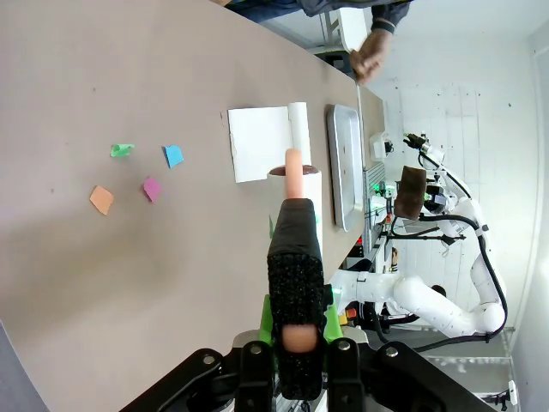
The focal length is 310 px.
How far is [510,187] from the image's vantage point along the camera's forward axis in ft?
9.979

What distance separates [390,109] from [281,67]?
136.78 inches

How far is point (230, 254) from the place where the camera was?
16.69 inches

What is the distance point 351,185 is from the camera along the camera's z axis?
1.003 meters

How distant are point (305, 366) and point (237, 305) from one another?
34.1 centimetres

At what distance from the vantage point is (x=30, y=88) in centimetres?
17.6

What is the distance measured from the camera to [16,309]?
0.170 meters

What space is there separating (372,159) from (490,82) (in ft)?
7.562

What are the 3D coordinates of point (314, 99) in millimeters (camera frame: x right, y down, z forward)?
(93, -264, 707)

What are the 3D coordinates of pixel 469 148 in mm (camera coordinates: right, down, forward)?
(2358, -751, 3223)

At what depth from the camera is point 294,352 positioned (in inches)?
4.48

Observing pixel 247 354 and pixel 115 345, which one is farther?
pixel 115 345

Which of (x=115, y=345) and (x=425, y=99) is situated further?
(x=425, y=99)

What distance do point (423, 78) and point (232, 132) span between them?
12.396 feet

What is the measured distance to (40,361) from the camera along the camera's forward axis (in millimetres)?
181

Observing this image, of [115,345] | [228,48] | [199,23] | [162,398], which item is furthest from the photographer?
[228,48]

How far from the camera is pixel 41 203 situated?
7.68 inches
